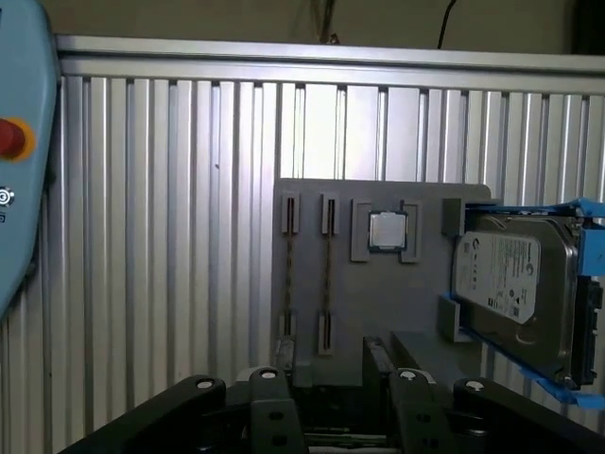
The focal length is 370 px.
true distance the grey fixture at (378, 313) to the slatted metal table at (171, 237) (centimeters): 21.0
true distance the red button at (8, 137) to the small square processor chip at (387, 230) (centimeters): 32.6
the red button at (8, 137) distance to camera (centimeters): 29.8
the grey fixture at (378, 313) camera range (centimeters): 35.7
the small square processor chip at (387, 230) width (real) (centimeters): 3.4
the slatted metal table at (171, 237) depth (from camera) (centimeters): 35.6
